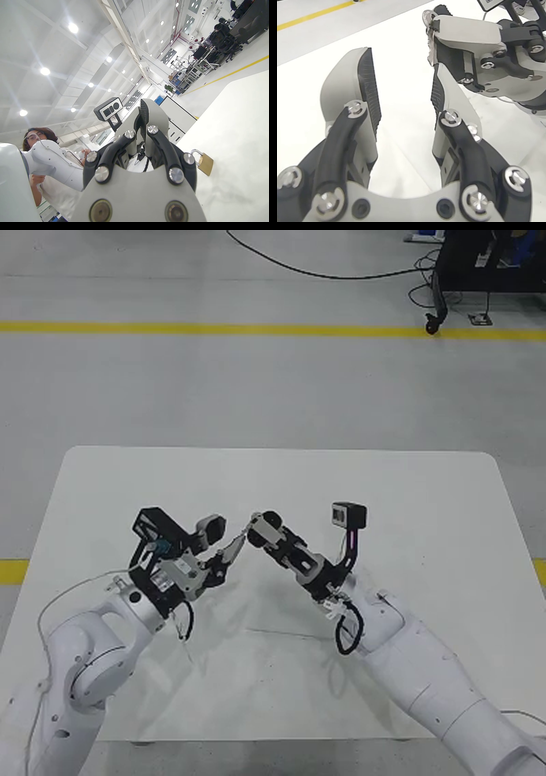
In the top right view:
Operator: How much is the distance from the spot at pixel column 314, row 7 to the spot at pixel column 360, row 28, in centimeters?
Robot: ~69 centimeters.
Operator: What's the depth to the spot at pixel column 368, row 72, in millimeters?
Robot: ~113 millimeters.
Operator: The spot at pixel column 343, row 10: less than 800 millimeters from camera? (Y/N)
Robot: N.
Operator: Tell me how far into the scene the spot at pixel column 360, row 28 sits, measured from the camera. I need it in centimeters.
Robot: ~171 centimeters.
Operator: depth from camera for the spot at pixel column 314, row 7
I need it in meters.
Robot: ~1.92 meters.
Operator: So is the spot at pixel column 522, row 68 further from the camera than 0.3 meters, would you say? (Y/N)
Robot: N.
